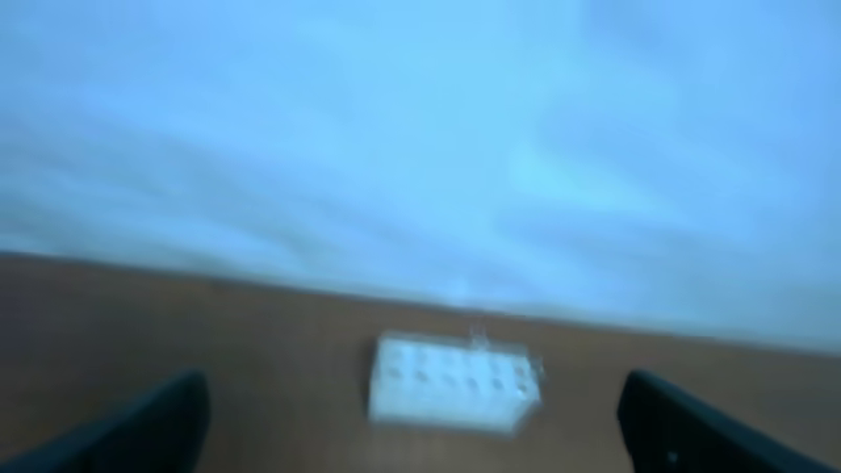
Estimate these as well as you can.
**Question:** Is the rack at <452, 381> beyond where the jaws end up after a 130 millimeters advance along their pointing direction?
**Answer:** yes

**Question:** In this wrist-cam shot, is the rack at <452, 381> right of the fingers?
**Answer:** yes

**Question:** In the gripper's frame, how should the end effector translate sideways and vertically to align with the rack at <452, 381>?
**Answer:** right: 36 millimeters, down: 267 millimeters

